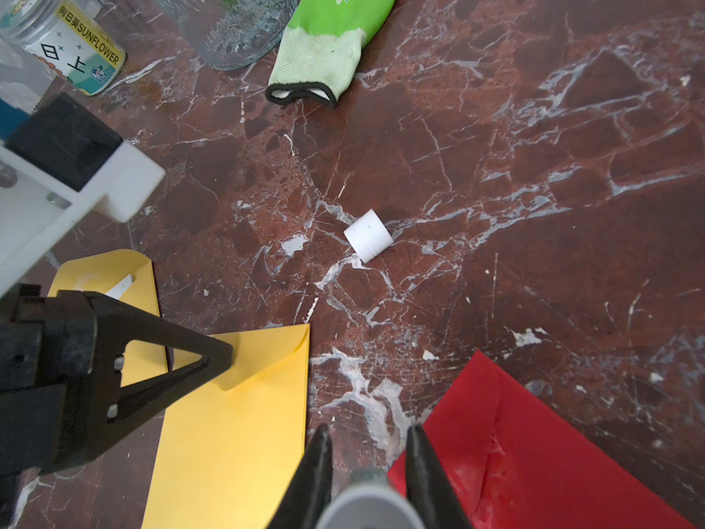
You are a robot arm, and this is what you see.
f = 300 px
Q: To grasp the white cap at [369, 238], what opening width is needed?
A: about 0.022m
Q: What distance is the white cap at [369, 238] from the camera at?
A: about 0.176m
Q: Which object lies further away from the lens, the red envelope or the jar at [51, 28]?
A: the jar
